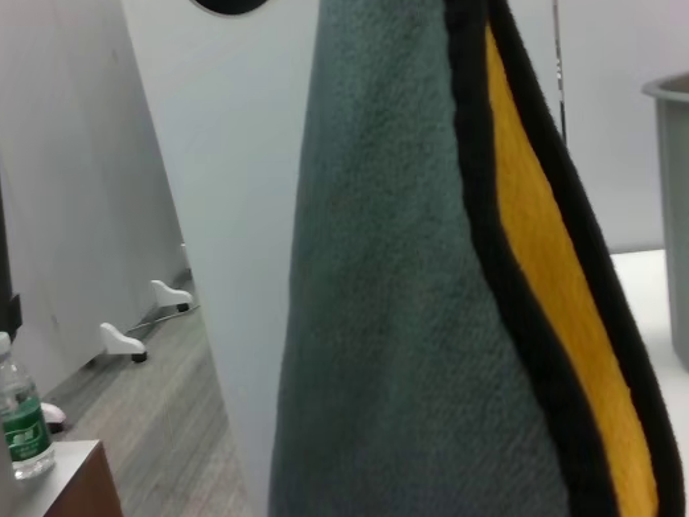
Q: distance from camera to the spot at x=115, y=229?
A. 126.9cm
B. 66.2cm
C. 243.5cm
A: C
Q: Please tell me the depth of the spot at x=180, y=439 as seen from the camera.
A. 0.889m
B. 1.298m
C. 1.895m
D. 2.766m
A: C
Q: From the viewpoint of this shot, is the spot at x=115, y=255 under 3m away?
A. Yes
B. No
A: A
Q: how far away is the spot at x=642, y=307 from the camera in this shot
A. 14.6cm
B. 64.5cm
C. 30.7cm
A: B
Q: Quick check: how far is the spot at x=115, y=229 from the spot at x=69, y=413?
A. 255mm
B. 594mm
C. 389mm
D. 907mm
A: B
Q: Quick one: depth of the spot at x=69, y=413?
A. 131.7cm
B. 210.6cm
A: B
